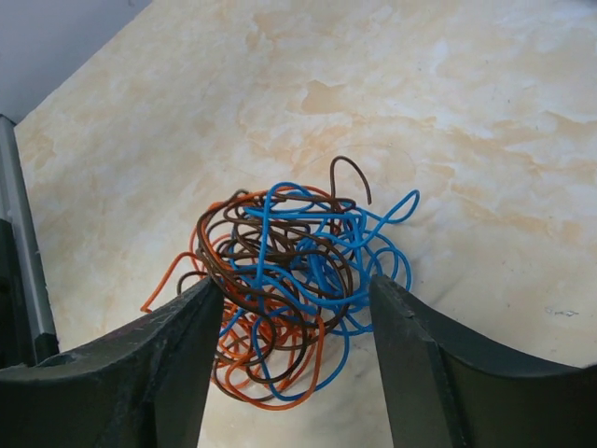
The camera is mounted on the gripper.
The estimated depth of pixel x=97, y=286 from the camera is 284 mm.
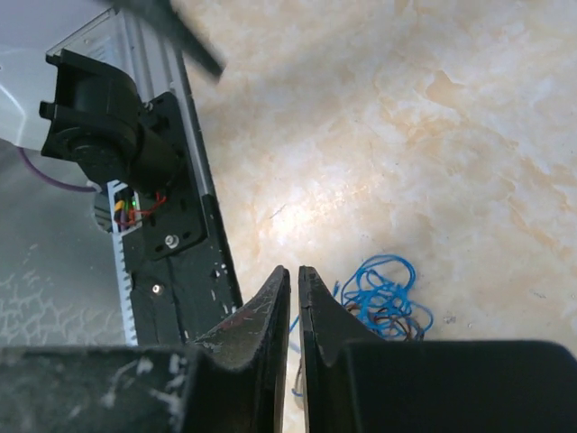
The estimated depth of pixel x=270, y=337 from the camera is 83 mm.
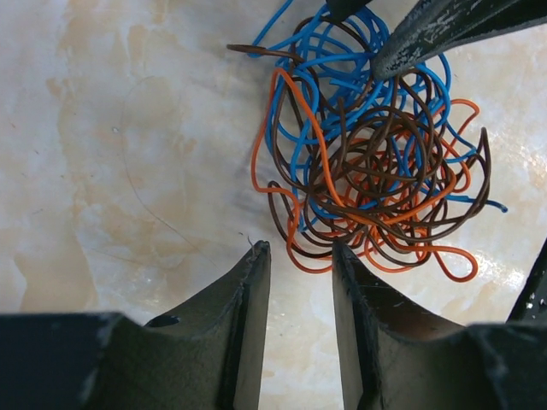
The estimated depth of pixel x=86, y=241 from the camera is 160 mm.
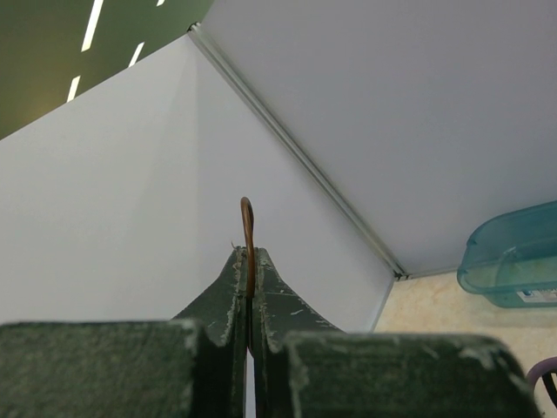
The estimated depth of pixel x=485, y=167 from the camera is 878 mm.
